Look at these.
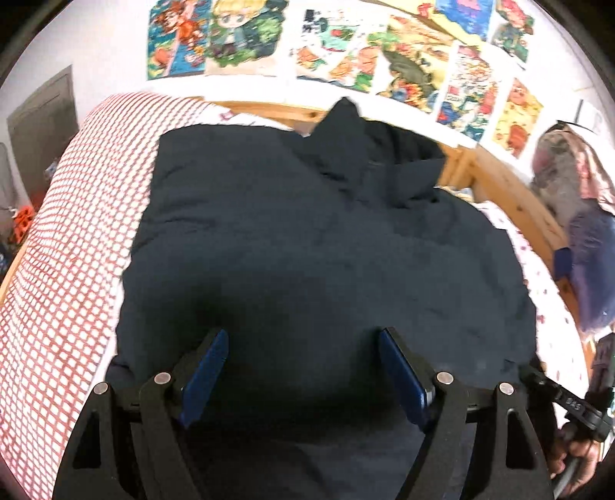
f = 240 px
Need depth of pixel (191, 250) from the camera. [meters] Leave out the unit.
0.154
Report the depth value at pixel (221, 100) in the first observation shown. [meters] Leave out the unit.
0.629
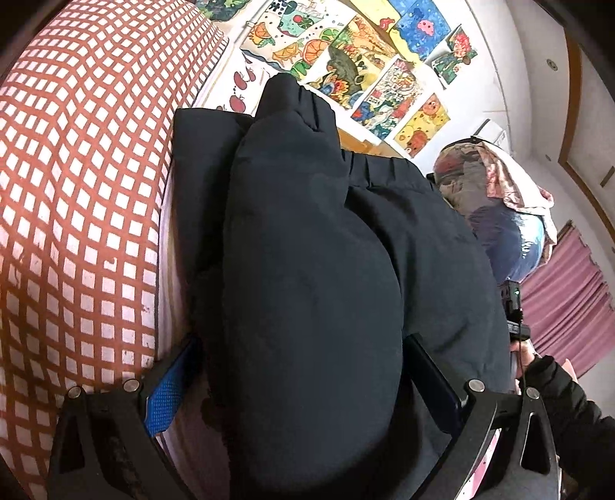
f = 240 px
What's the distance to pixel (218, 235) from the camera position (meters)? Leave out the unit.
0.104
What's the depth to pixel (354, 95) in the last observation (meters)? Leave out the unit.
0.738
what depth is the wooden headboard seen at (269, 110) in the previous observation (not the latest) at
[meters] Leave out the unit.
0.631
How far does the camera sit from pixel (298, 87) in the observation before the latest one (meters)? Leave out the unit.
0.616
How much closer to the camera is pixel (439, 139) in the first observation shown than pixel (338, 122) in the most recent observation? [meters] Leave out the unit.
0.112
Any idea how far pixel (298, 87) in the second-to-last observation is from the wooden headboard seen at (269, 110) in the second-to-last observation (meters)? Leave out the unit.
0.128
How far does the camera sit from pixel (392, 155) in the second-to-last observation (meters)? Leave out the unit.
0.315
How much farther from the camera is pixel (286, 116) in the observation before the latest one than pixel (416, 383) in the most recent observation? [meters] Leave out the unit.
0.564
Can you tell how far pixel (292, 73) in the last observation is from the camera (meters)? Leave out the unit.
0.597
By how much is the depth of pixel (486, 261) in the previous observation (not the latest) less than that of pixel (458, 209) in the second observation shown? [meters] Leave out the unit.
0.407
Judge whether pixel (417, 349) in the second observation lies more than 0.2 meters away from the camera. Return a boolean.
false
